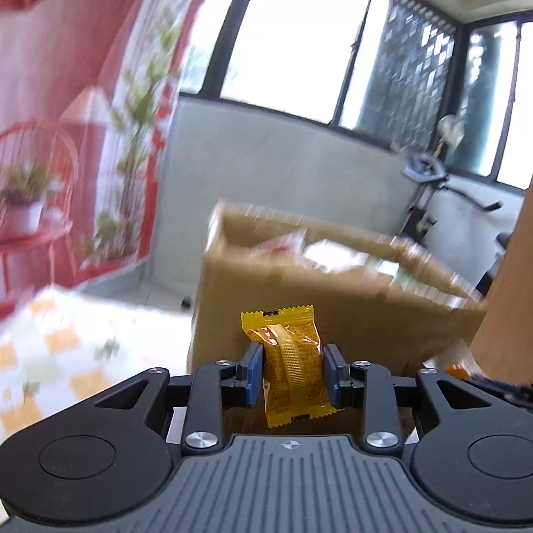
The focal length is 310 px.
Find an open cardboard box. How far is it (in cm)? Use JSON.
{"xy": [338, 303], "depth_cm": 23.5}
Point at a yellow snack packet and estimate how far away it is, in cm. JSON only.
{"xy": [291, 361], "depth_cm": 13.6}
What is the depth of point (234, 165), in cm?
154.9
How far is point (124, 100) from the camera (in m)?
0.868
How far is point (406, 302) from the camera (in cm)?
25.0
